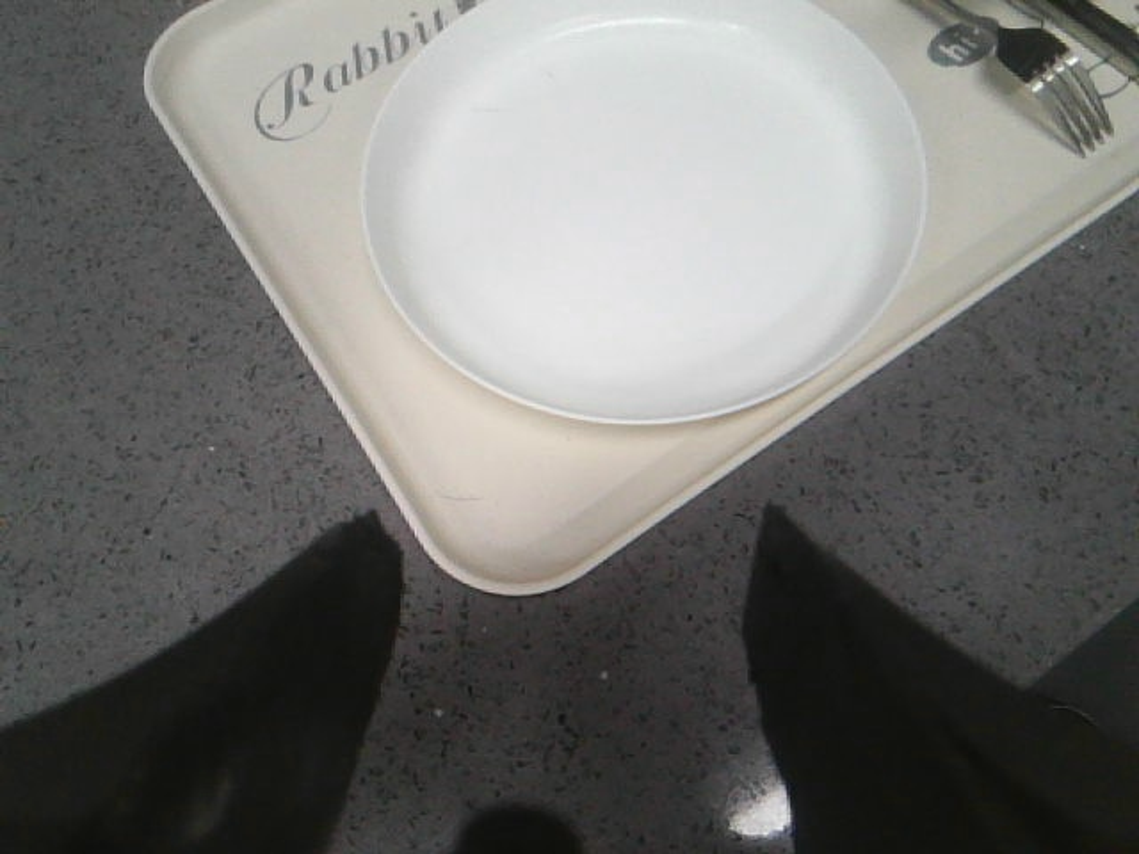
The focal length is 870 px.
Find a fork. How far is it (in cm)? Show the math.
Pixel: (1029, 52)
Opposite edges: (1017, 74), (1056, 38)
Apparent size = sqrt((1056 - 1017)^2 + (74 - 38)^2) = 53 px
True size ≈ 1.9 cm
Distance from the camera = focal length * true size / apparent size = 870 * 1.9 / 53 = 31.2 cm
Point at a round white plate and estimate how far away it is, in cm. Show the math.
Pixel: (643, 209)
Opposite edges: (363, 211), (922, 211)
Apparent size = 922 - 363 = 559 px
True size ≈ 18.2 cm
Distance from the camera = focal length * true size / apparent size = 870 * 18.2 / 559 = 28.3 cm
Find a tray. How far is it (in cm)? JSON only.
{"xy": [520, 497], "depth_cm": 26.4}
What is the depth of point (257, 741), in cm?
7.9
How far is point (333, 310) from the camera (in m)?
0.295
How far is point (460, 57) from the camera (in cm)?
32.0
